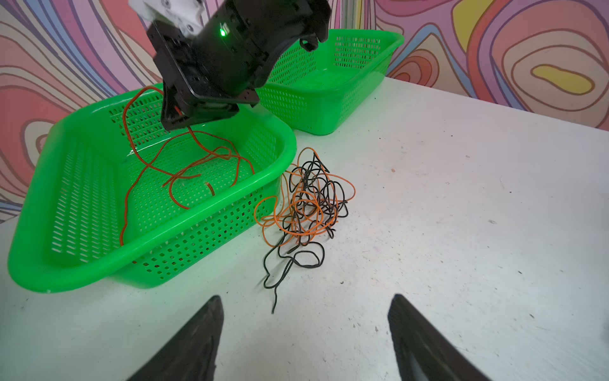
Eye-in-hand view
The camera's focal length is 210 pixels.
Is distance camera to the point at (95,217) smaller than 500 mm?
yes

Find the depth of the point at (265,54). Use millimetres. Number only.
190

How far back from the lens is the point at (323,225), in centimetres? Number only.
27.5

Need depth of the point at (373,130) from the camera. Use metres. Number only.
0.421

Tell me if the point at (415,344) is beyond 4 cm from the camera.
yes

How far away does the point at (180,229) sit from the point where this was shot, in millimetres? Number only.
177

